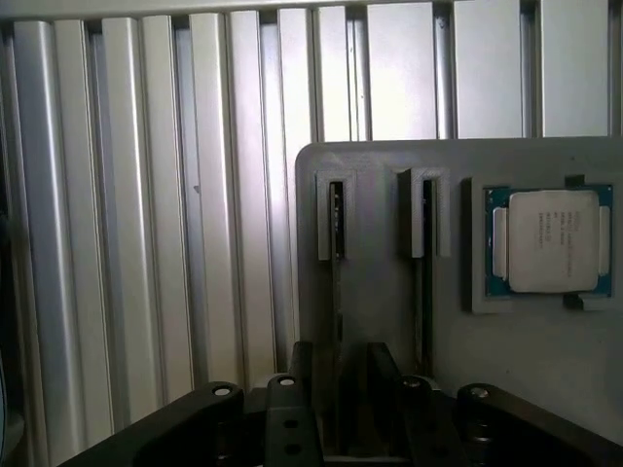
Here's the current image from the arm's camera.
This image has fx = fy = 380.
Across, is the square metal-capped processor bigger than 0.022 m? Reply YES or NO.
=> YES
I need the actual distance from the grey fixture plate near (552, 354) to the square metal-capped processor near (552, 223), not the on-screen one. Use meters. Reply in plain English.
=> 0.061 m
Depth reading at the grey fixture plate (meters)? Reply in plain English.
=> It's about 0.170 m away.
